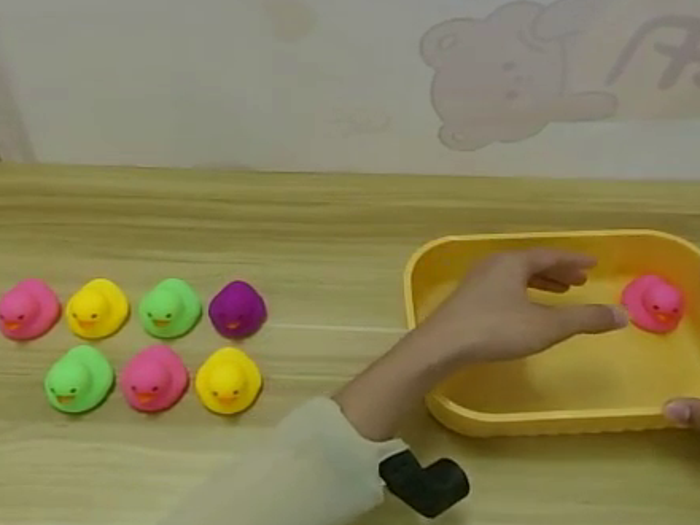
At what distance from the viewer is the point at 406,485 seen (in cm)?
45.2

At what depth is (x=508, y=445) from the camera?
1.833ft

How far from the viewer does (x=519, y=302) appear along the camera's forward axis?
0.487 m

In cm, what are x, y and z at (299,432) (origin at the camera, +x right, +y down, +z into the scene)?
(-2.8, 10.1, 42.7)

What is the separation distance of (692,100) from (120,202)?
52.5 centimetres

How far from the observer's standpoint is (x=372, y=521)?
51.9 centimetres

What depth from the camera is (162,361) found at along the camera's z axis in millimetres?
552

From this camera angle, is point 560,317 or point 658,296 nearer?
point 560,317

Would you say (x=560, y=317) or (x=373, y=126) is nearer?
(x=560, y=317)

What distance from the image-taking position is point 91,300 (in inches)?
22.73

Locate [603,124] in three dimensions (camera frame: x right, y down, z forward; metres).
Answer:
(0.231, -0.139, 0.664)

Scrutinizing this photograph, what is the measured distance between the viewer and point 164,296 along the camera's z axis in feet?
1.907

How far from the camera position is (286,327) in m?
0.619

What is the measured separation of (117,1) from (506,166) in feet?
1.256

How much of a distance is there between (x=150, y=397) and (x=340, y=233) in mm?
229

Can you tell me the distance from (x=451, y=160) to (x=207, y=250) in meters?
0.240

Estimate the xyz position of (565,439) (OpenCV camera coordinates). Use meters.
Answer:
(0.153, 0.137, 0.562)

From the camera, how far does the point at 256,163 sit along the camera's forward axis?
2.256 ft

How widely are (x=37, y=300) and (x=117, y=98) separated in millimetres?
195

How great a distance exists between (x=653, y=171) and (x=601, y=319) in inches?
11.19
